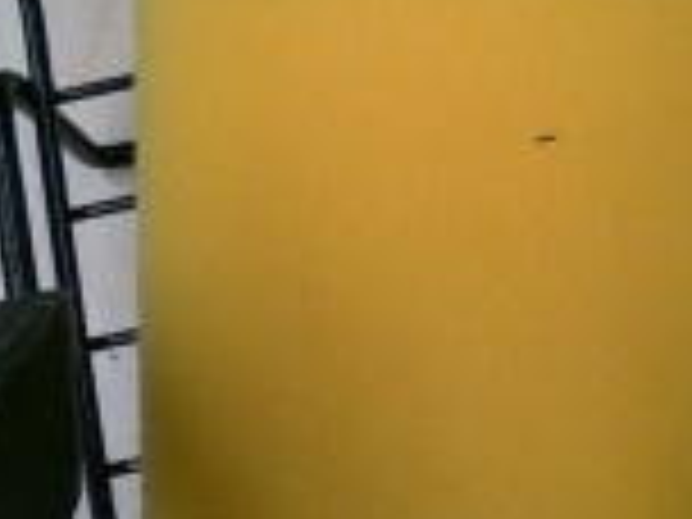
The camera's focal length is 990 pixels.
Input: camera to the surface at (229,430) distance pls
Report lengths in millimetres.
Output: 83 mm.
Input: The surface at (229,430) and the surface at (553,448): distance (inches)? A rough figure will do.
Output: 1 in.
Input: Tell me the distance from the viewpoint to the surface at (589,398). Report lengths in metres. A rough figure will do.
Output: 0.08 m.
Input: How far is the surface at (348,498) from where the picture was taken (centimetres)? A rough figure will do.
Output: 8 cm.
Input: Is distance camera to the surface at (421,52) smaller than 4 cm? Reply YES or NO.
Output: NO.
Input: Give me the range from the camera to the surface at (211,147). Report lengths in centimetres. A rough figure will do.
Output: 9 cm.
